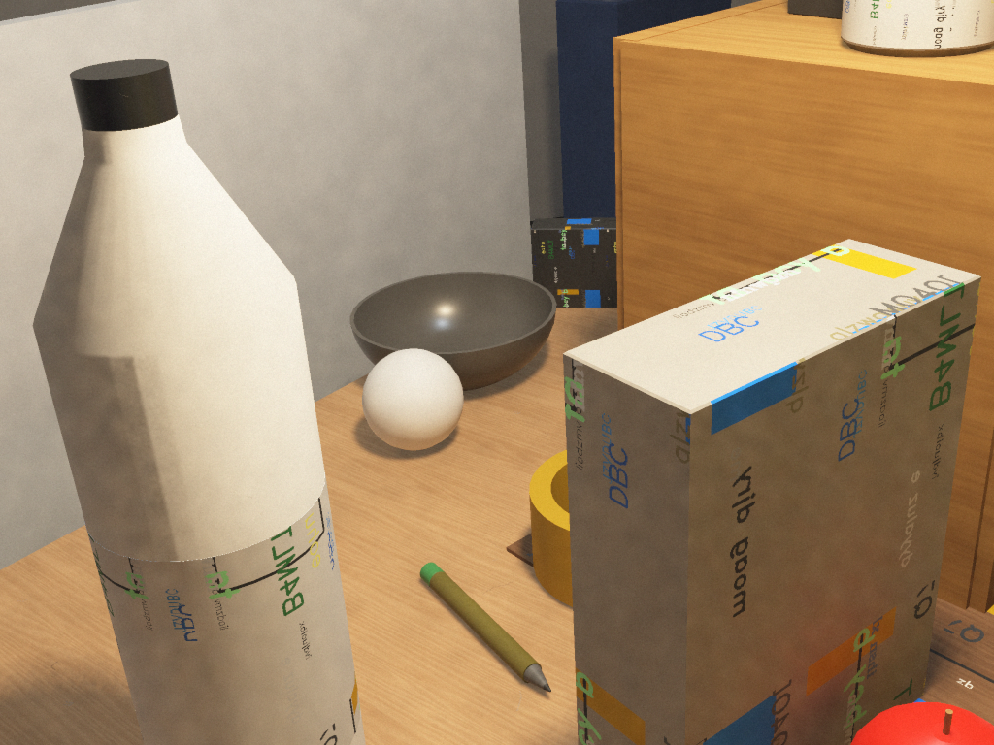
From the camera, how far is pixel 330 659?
17.13 inches

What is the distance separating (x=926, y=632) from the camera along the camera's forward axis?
0.496 metres

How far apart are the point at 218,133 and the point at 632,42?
0.383 meters

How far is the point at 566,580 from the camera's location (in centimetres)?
58.3

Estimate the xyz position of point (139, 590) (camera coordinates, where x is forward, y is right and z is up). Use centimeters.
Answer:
(39.2, -12.4, -7.6)

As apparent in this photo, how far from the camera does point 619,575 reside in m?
0.402

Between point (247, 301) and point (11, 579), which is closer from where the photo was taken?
point (247, 301)

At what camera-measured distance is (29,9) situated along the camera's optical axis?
8.829 ft

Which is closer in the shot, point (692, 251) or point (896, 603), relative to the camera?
point (896, 603)

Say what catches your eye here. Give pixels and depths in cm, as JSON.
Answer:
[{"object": "box", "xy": [766, 502], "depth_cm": 38.4}]

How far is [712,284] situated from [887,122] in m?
0.139

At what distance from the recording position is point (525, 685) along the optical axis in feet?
1.778

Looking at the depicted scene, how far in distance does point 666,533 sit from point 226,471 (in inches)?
5.77

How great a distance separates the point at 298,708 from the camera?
42.6 cm

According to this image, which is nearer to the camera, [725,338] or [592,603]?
[725,338]

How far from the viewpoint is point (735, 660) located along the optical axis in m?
0.405

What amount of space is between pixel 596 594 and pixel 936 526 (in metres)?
0.155

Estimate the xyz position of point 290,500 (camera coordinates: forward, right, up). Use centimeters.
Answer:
(39.6, -7.2, -4.5)
